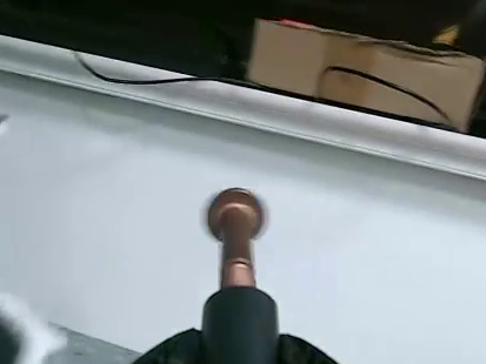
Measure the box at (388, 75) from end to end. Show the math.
Real size: about 18.9 cm
Edges: (254, 45), (481, 96)
Size in pixels = sqrt((481 - 254)^2 + (96 - 45)^2) = 233 px
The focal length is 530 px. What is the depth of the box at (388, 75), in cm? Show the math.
Depth = focal length * real size / size in pixels = 530 * 18.9 / 233 = 43.0 cm
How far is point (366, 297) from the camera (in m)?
0.469
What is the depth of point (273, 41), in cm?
44.4
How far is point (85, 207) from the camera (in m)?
0.518
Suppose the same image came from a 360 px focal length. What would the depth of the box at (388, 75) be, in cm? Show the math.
Depth = focal length * real size / size in pixels = 360 * 18.9 / 233 = 29.2 cm
